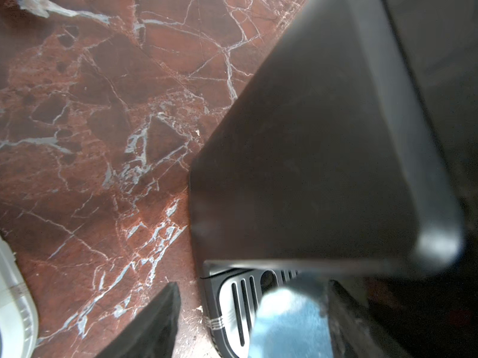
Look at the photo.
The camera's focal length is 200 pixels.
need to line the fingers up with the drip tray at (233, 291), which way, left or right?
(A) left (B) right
A
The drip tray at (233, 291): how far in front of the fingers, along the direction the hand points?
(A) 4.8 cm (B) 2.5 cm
A
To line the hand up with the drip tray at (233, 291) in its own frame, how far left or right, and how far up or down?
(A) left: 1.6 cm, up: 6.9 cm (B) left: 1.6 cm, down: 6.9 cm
B
